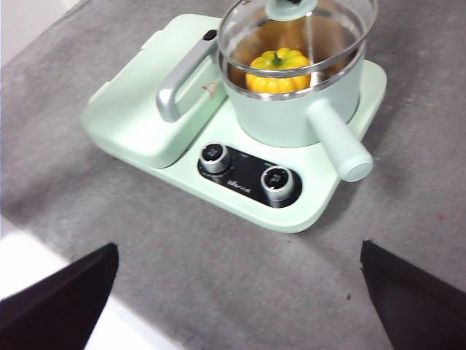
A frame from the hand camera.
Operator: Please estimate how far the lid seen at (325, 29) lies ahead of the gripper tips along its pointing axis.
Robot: 30 cm along the approach axis.
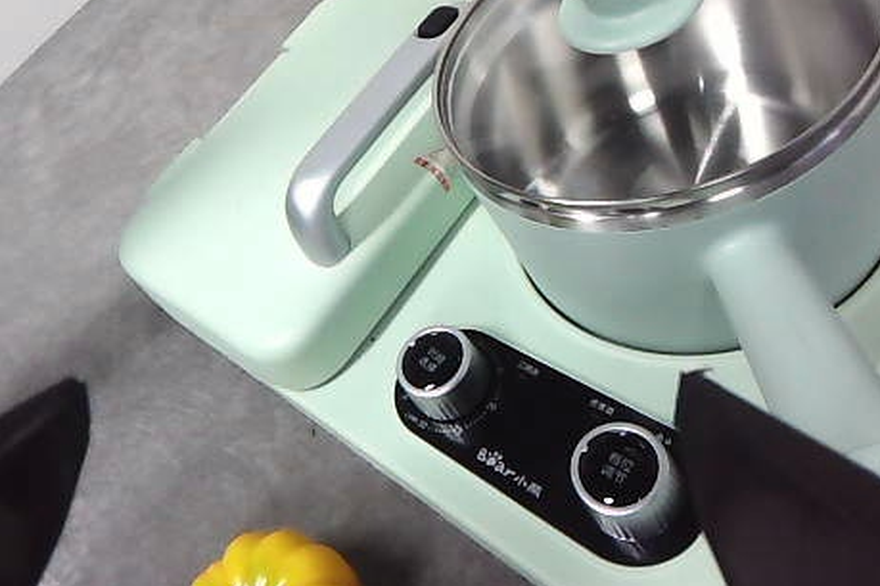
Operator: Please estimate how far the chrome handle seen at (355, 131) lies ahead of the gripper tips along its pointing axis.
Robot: 26 cm along the approach axis.
